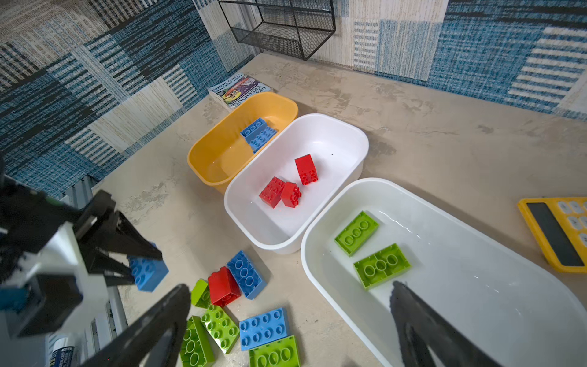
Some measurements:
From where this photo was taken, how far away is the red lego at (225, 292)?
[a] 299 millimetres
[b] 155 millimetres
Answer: a
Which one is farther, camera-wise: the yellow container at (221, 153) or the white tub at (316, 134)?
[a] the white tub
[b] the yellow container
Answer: b
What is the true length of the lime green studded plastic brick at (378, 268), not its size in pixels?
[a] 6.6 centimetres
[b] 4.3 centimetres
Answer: a
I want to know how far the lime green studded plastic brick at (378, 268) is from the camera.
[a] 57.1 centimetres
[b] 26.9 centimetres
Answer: b
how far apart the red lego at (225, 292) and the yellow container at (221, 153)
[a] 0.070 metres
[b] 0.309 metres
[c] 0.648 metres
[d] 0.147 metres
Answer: b
